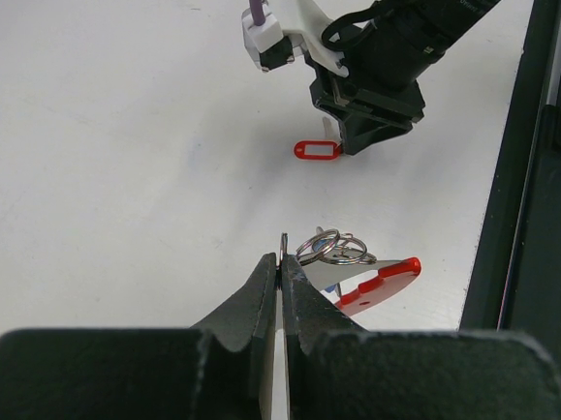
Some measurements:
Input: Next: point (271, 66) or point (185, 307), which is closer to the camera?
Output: point (271, 66)
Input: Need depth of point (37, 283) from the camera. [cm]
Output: 34.9
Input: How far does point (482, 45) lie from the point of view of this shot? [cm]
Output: 46.7
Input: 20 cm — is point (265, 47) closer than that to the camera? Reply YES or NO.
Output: NO
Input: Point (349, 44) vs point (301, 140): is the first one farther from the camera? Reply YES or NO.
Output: NO
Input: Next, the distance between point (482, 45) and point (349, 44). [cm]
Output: 28.8
